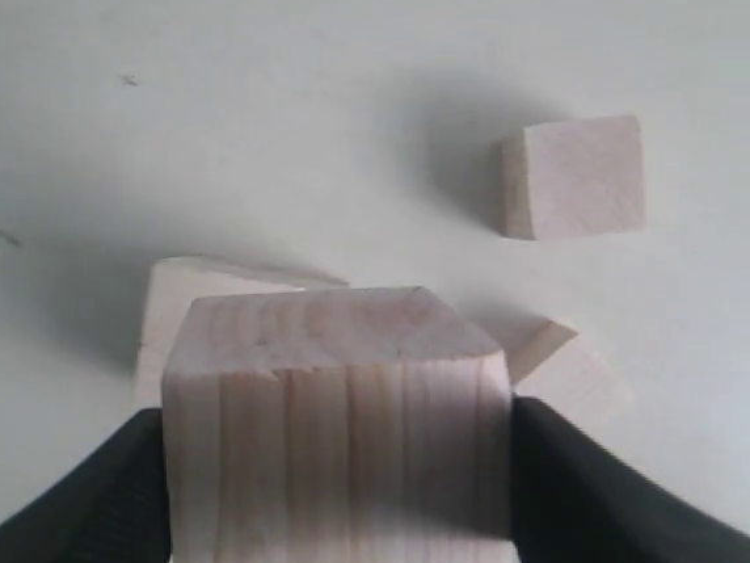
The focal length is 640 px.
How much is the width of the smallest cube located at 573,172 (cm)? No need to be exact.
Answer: 6
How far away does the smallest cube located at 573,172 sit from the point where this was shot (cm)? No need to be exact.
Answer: 27
